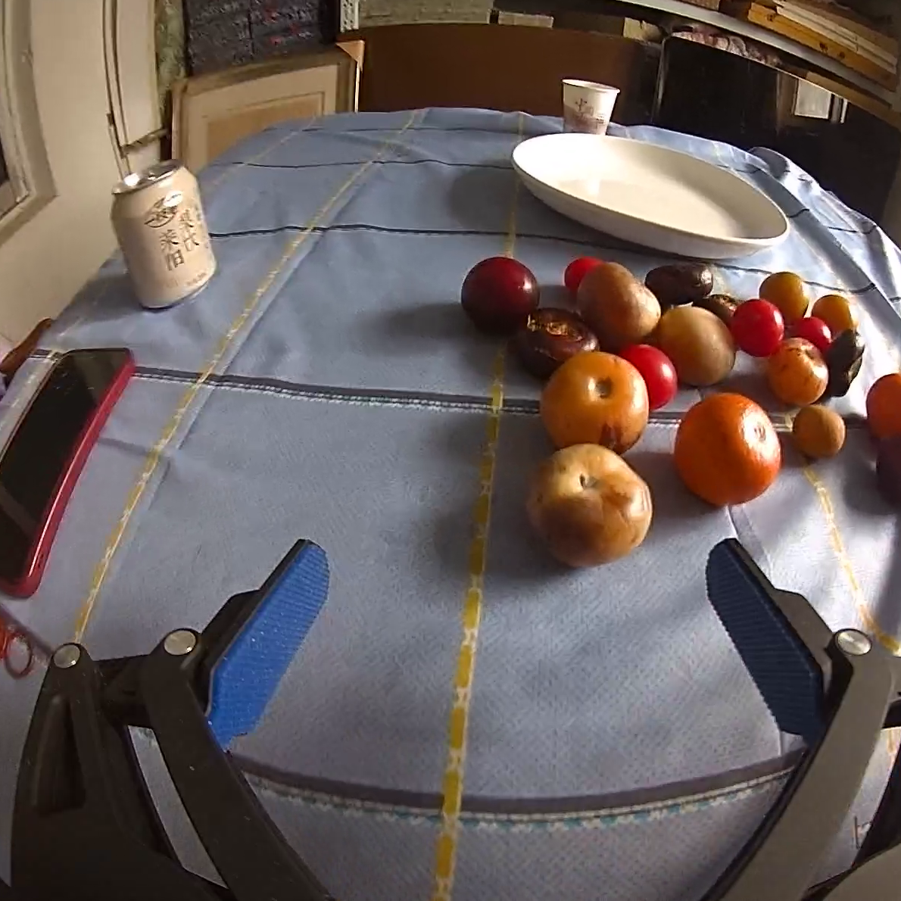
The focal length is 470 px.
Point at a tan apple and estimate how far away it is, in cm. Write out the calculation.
Location: (588, 503)
Edge pixels: (550, 457), (627, 554)
Size in pixels = √((627 − 550)² + (554 − 457)²) = 124 px
Physical size ≈ 4.2 cm
Distance = focal length × physical size / size in pixels = 470 × 4.2 / 124 = 15.9 cm
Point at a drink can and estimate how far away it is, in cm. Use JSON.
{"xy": [159, 222], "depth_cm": 20.3}
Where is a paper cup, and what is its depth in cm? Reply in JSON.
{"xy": [588, 103], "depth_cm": 47.7}
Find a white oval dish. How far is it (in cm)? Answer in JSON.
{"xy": [651, 194], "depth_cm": 40.8}
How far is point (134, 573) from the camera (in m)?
0.13
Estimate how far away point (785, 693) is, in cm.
6.3
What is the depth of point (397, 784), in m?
0.10
